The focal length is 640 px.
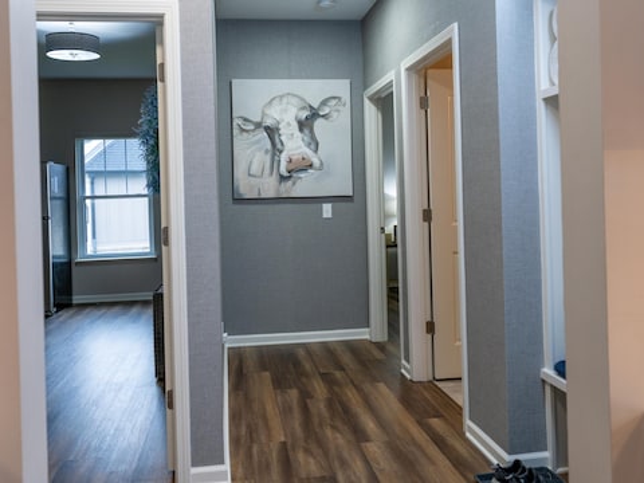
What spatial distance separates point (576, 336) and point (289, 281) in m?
4.45

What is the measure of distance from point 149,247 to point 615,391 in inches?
327

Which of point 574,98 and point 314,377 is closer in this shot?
point 574,98

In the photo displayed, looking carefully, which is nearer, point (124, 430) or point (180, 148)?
point (180, 148)

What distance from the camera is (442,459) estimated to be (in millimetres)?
2924

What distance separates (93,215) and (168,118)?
650cm

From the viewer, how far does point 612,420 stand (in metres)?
0.90

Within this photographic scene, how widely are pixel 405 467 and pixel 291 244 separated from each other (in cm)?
279

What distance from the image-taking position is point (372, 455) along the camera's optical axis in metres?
3.00

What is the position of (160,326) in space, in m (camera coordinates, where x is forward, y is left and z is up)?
(4.42, 1.13, -0.59)

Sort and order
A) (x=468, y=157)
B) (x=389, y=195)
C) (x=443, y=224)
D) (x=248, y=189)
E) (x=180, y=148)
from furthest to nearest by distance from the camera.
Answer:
1. (x=389, y=195)
2. (x=248, y=189)
3. (x=443, y=224)
4. (x=468, y=157)
5. (x=180, y=148)

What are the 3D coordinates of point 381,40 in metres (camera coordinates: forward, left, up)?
(4.75, -0.44, 1.49)

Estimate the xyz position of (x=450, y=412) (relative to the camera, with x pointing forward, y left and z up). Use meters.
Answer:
(3.58, -0.72, -0.96)

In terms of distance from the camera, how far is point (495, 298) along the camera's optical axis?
2814 mm

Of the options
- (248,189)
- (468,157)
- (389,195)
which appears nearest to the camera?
(468,157)

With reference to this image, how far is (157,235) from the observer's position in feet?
28.4

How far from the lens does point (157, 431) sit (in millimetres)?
3472

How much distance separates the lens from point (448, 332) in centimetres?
420

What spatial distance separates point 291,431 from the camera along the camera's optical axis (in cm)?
335

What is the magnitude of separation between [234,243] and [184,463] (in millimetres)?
2754

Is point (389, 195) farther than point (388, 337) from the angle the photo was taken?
Yes

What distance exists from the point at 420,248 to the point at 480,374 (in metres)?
1.28

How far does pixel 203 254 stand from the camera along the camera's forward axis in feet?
8.71
